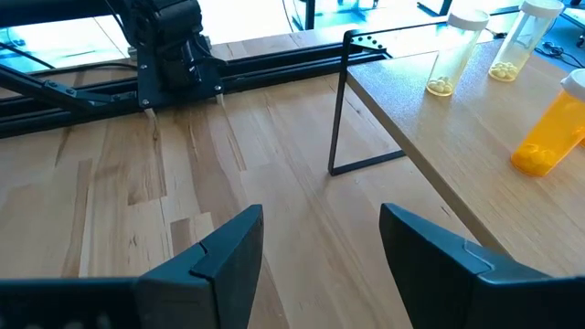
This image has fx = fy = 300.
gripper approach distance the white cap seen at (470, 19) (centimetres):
13.0
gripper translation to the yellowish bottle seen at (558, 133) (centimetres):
13.7 right; 1.3 up; 6.7 forward
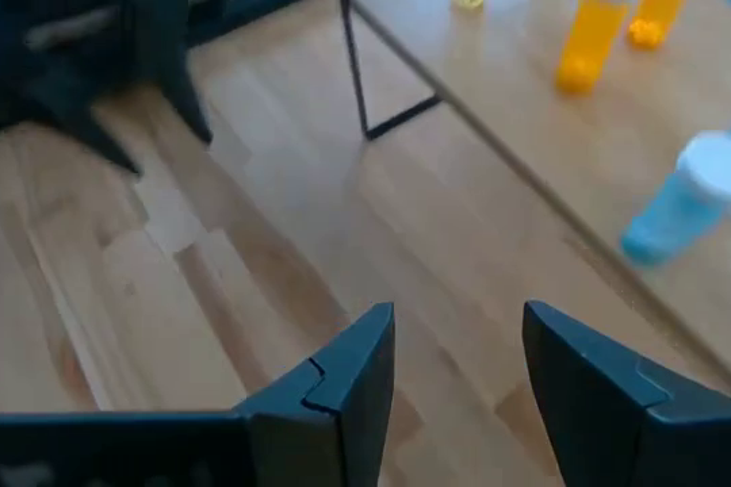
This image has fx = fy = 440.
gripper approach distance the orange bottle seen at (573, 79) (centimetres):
15.8
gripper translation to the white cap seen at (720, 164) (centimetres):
8.9 right; 2.9 up; 5.1 forward
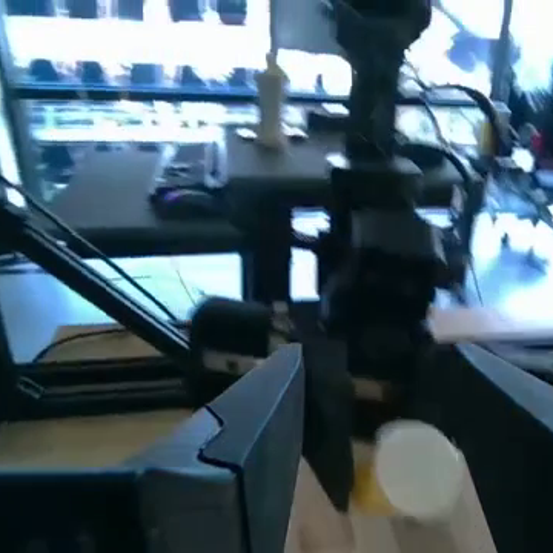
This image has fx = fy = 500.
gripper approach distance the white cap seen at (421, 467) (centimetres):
2.3
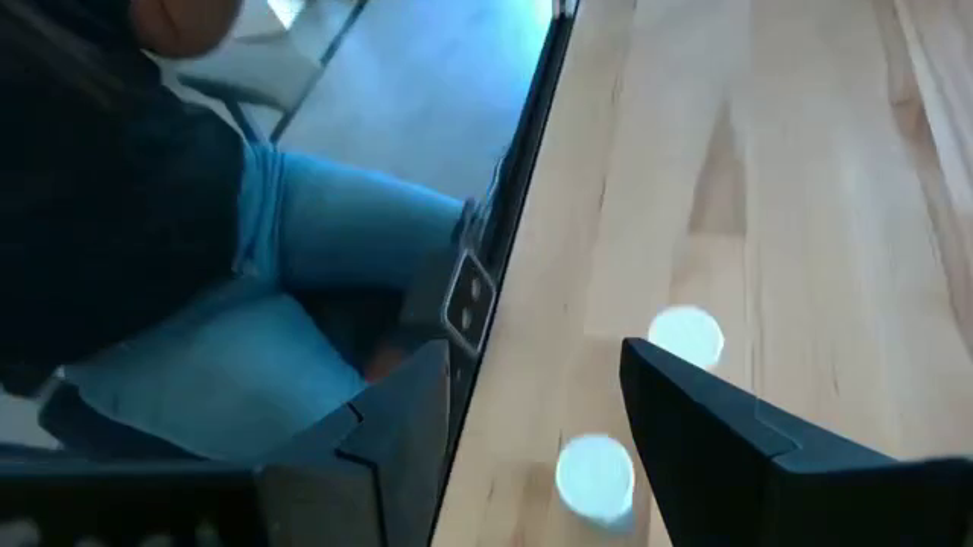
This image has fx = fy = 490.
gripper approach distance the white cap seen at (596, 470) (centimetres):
3.6
